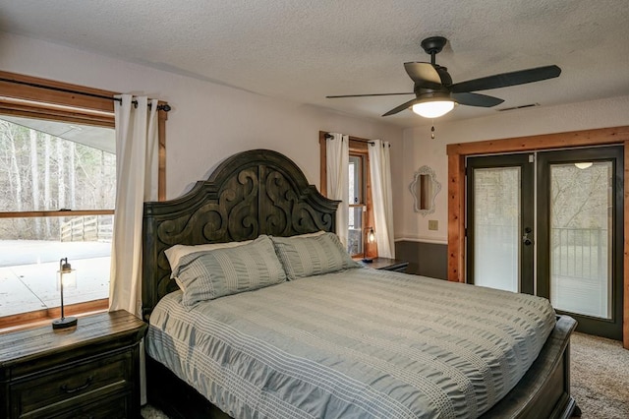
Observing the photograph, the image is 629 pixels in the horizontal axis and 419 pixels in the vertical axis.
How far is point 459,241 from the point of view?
480 cm

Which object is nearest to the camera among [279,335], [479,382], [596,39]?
[479,382]

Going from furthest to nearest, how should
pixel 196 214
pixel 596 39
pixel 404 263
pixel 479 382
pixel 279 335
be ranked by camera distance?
pixel 404 263
pixel 196 214
pixel 596 39
pixel 279 335
pixel 479 382

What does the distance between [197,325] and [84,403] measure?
71 centimetres

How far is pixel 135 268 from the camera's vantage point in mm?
2645

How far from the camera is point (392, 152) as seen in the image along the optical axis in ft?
16.8

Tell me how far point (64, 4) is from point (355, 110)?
113 inches

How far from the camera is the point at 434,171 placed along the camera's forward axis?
5023 millimetres

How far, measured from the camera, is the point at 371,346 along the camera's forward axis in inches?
66.9

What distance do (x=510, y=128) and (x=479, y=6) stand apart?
2.84 m

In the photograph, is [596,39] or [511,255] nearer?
[596,39]

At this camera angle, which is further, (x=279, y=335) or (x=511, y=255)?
(x=511, y=255)

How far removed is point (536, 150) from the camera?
169 inches

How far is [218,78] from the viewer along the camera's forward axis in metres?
3.07

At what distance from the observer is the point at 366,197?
191 inches

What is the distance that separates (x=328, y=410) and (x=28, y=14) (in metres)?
2.47

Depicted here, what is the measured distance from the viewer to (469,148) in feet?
15.4

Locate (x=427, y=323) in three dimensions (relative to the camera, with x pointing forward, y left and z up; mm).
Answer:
(2018, -598, -603)

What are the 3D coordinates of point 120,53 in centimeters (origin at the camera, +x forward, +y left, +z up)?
(258, 132, 106)

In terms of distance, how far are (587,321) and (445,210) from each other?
1.89 m

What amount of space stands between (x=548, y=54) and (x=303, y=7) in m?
1.77

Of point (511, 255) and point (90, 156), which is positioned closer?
point (90, 156)

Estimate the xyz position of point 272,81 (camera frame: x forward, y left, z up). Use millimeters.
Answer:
(3141, 345, 1061)
